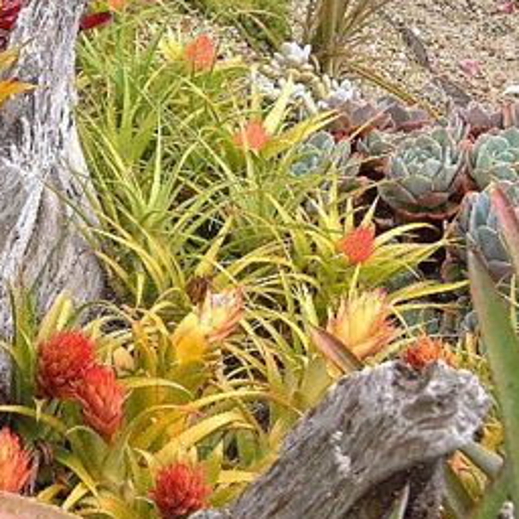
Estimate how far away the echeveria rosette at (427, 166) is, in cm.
327.1
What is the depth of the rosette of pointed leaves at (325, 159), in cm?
328.7
